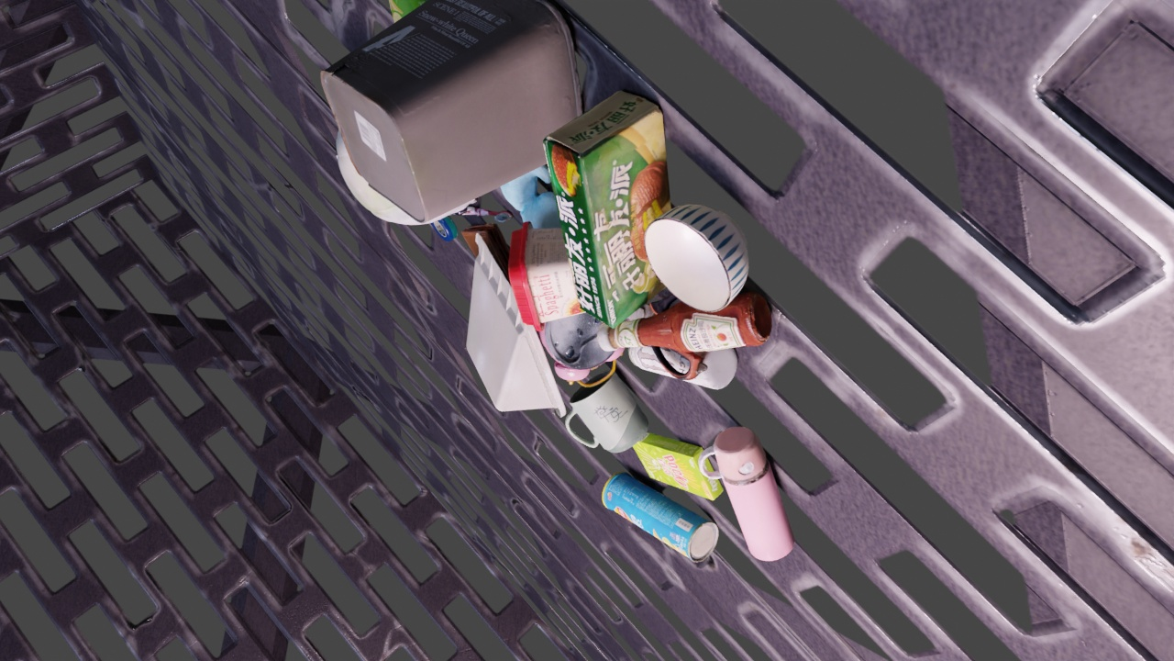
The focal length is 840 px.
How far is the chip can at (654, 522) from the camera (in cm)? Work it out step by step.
Opposite edges: (604, 484), (715, 548)
Real size across the view ≈ 21.5 cm
Size in pixels = √((715 − 604)² + (548 − 484)²) = 128 px
Depth = focal length × real size ÷ size in pixels = 840 × 21.5 ÷ 128 = 141.1 cm
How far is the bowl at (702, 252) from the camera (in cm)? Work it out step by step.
Opposite edges: (696, 204), (696, 309)
Real size across the view ≈ 11.0 cm
Size in pixels = 309 − 204 = 105 px
Depth = focal length × real size ÷ size in pixels = 840 × 11.0 ÷ 105 = 88.0 cm
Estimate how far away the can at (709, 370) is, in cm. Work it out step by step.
Opposite edges: (629, 361), (737, 365)
Real size across the view ≈ 13.5 cm
Size in pixels = √((737 − 629)² + (365 − 361)²) = 108 px
Depth = focal length × real size ÷ size in pixels = 840 × 13.5 ÷ 108 = 105.0 cm
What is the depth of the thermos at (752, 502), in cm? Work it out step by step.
Opposite edges: (717, 435), (789, 553)
Real size across the view ≈ 18.4 cm
Size in pixels = √((789 − 717)² + (553 − 435)²) = 138 px
Depth = focal length × real size ÷ size in pixels = 840 × 18.4 ÷ 138 = 112.0 cm
